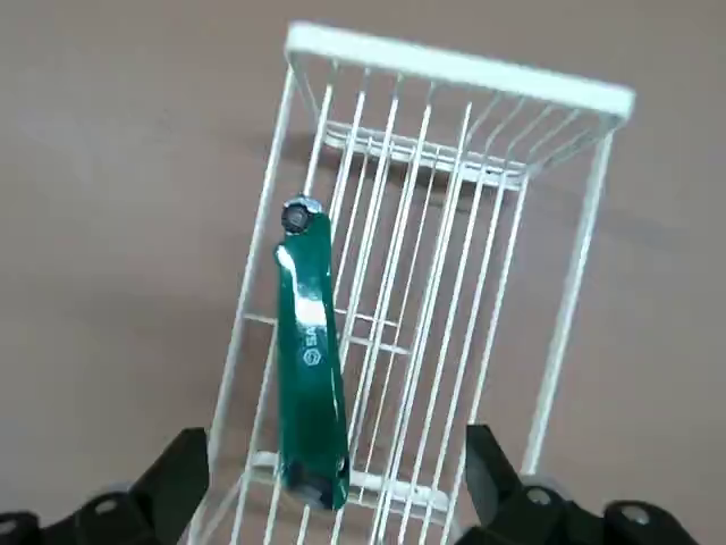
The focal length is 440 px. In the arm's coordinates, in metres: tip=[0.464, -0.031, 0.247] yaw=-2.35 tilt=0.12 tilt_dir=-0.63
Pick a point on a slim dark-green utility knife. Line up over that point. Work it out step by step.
Slim dark-green utility knife: pixel (313, 436)
Going straight down, the gripper lands at: (360, 336)
Offset right in the picture ≈ -0.019 m
Offset up in the picture ≈ -0.027 m
Picture right, in the arm's axes = (cos(yaw), sin(yaw)) = (cos(-2.35), sin(-2.35)) = (-0.703, -0.711)
Picture up, in the arm's axes = (-sin(yaw), cos(yaw)) = (0.711, -0.703)
Move = offset right × picture right + offset up × picture up = -0.019 × (-0.703, -0.711) + (-0.027) × (0.711, -0.703) = (-0.006, 0.032) m
Goal = tip + move = (0.464, -0.031) + (-0.006, 0.032) = (0.458, 0.001) m
Distance to move = √((-0.006)² + 0.032²) = 0.033 m
Lined up before moving (within 0.02 m)? 0.033 ≥ 0.02, so no
